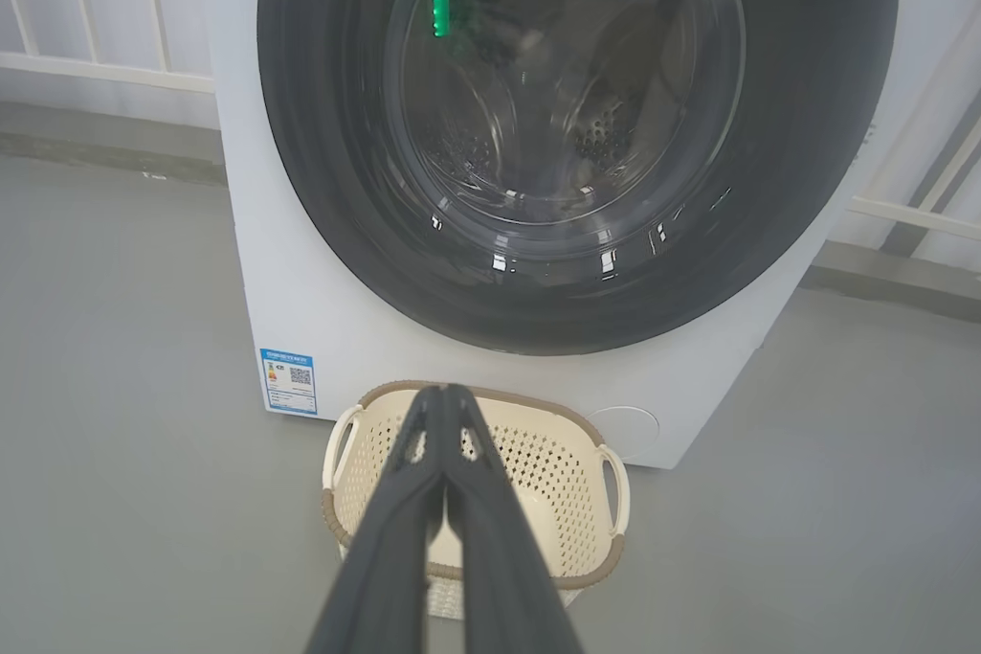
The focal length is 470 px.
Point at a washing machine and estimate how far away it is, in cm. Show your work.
Pixel: (545, 173)
Endpoints: (235, 224), (829, 224)
Size in the image = 829 - 235 = 594 px
Physical size ≈ 56.5 cm
Depth = focal length * physical size / size in the image = 470 * 56.5 / 594 = 44.7 cm
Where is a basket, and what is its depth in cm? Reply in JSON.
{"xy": [553, 448], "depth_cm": 55.6}
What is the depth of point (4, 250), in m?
0.798
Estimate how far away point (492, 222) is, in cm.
46.6
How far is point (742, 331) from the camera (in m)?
0.497
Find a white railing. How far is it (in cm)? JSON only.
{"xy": [132, 73], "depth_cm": 101.2}
